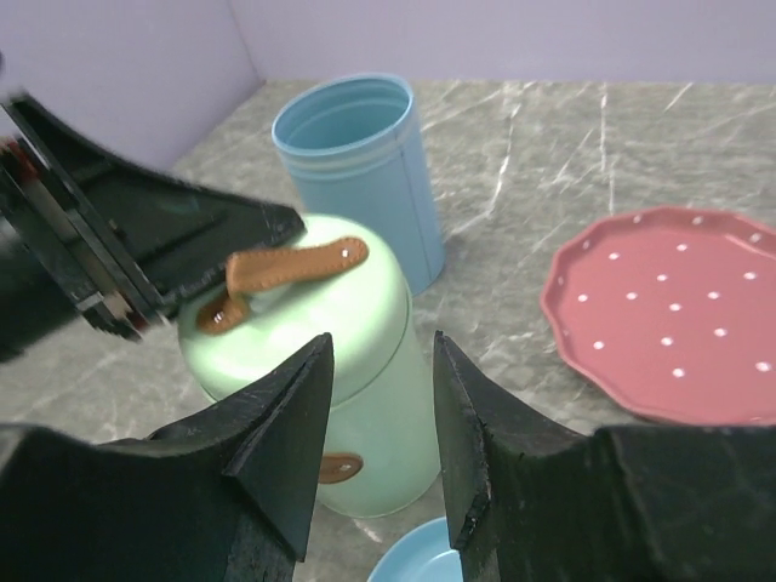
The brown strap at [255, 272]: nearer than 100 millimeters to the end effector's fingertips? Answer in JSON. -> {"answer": true}
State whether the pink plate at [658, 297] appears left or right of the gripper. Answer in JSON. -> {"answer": "right"}
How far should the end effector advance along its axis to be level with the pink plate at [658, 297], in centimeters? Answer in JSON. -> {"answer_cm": 14.1}
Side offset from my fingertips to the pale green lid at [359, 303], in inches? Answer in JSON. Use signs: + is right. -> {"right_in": -0.4}
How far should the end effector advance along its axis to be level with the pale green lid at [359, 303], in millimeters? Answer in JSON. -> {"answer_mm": 44}
